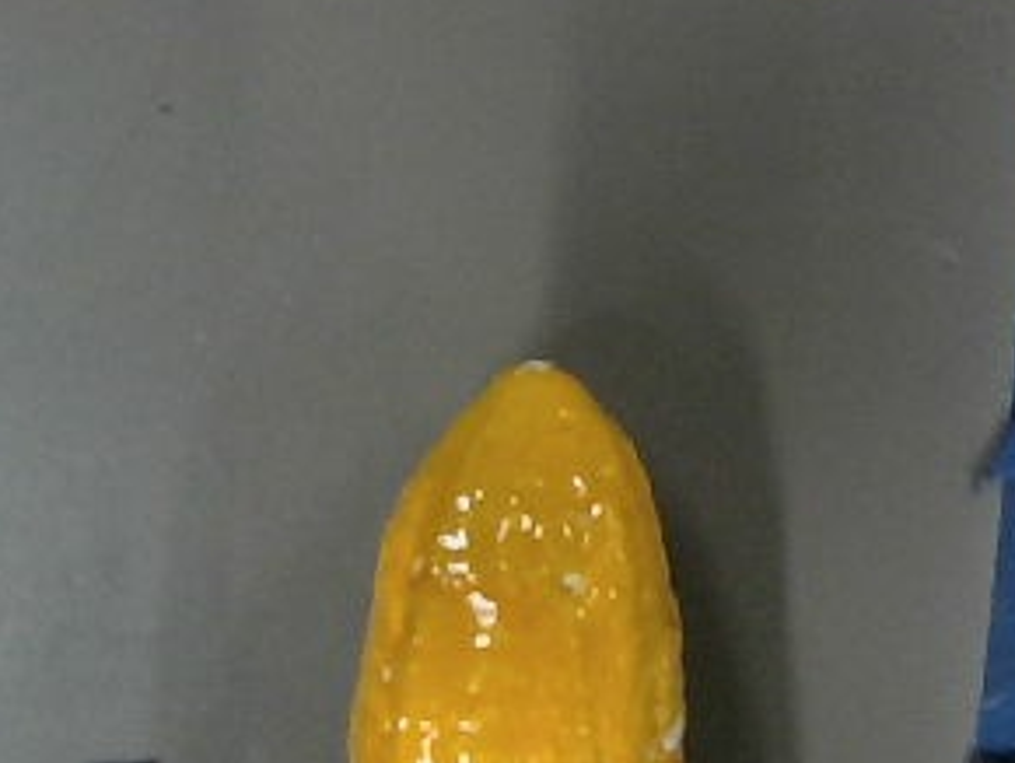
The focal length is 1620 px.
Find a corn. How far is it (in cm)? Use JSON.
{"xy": [519, 715], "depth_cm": 18.5}
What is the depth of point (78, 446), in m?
0.212
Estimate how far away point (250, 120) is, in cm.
20.8
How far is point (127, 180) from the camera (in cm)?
20.8
